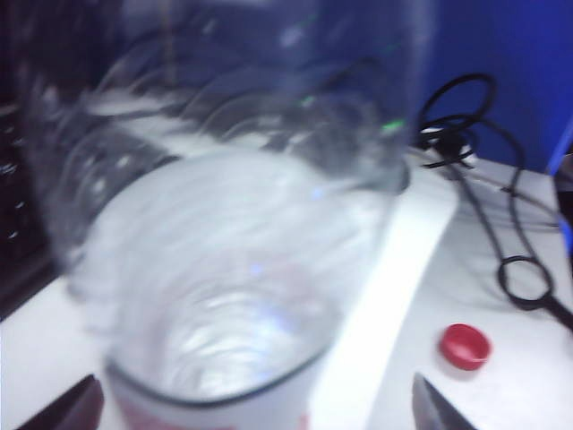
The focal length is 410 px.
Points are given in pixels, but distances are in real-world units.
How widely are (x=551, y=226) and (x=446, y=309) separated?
137 millimetres

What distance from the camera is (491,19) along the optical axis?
453 mm

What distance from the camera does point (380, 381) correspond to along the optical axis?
0.207 meters

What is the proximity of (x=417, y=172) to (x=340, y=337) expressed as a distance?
0.634 ft

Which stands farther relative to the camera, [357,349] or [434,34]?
[434,34]

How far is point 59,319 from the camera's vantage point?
0.202 metres

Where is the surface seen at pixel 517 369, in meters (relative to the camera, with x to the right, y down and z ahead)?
(0.116, 0.080, 0.213)

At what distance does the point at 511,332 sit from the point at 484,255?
6.6 cm

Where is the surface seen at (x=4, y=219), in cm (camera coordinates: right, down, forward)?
(-16.1, 0.2, 22.6)

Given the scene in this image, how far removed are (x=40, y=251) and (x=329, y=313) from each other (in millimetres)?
164

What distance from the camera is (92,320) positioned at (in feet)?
0.661

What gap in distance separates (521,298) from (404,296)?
0.074m

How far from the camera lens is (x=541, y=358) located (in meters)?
0.219

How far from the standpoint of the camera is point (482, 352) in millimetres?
217

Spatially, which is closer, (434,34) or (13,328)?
(13,328)

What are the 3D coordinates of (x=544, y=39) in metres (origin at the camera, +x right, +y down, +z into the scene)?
(0.270, -0.190, 0.438)

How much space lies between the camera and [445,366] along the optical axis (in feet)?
0.698

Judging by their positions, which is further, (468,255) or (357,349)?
(468,255)

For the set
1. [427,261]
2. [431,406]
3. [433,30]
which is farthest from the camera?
[433,30]

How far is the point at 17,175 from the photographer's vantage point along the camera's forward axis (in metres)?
0.256

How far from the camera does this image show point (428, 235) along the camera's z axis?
28.3cm

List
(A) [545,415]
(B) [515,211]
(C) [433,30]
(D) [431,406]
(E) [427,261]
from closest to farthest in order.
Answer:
(D) [431,406], (A) [545,415], (E) [427,261], (B) [515,211], (C) [433,30]

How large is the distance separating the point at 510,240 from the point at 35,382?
0.299m
